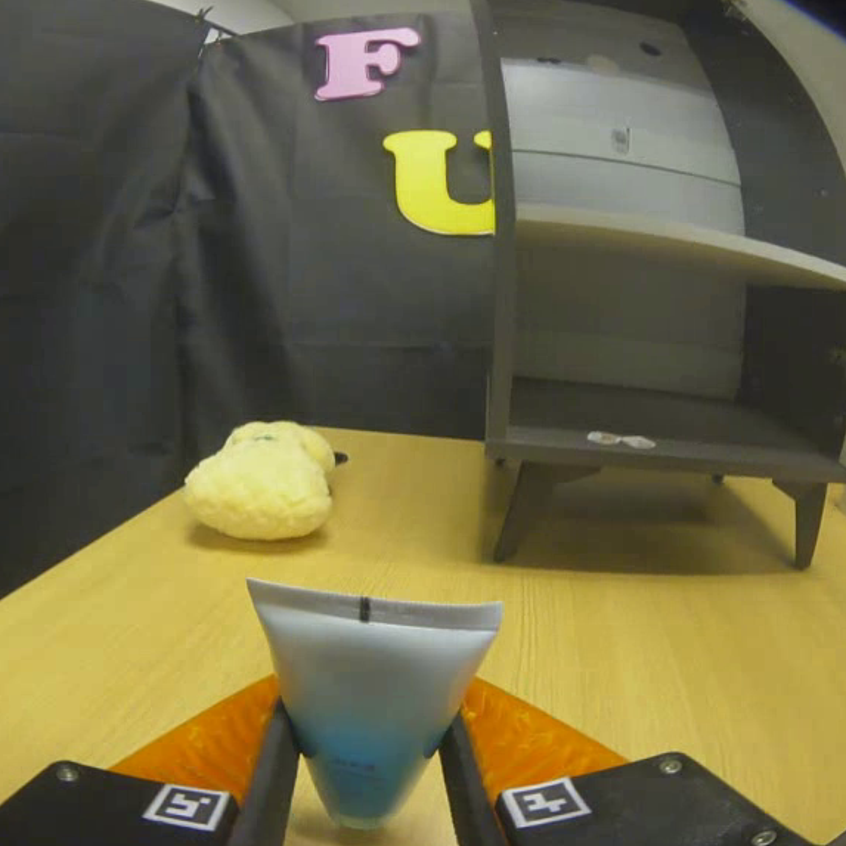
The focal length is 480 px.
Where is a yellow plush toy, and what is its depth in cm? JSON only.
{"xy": [262, 486], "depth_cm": 41.7}
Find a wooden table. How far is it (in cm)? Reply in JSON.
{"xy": [672, 654], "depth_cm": 26.1}
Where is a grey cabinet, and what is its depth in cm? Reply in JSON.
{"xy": [672, 241], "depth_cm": 28.9}
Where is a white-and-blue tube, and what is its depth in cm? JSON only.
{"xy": [369, 691], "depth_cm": 9.3}
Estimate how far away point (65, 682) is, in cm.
23.8
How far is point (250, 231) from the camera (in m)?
0.850
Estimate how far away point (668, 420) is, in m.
0.404
